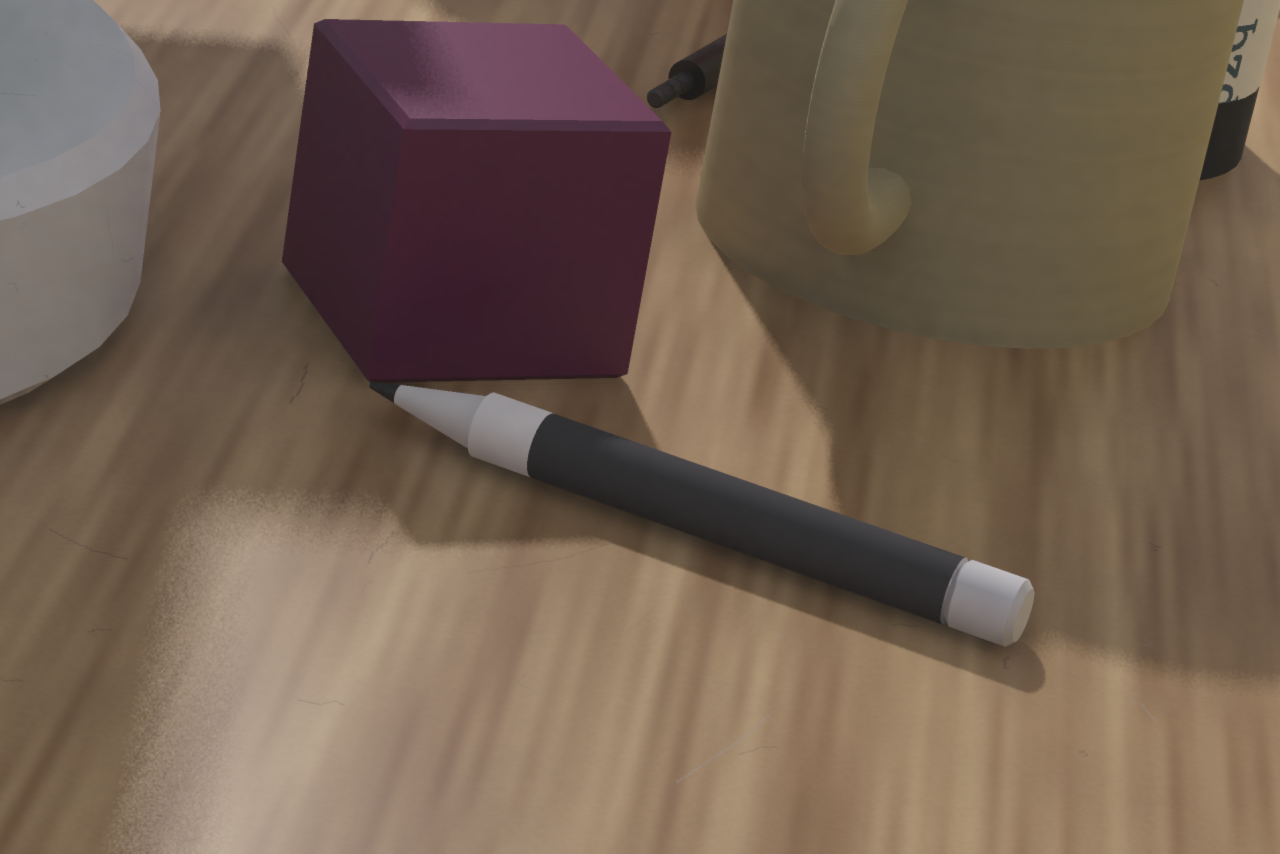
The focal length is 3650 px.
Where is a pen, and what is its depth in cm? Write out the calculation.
Position in the image: (728, 511)
Opposite edges: (369, 386), (1028, 617)
Apparent size = √((1028 − 369)² + (617 − 386)²) = 698 px
Actual size ≈ 10.0 cm
Distance = focal length × actual size / apparent size = 3650 × 10.0 / 698 = 52.3 cm
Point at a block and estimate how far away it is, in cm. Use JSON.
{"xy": [472, 200], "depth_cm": 51.8}
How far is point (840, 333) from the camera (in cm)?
57.2
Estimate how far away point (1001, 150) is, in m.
0.56
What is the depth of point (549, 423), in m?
0.50
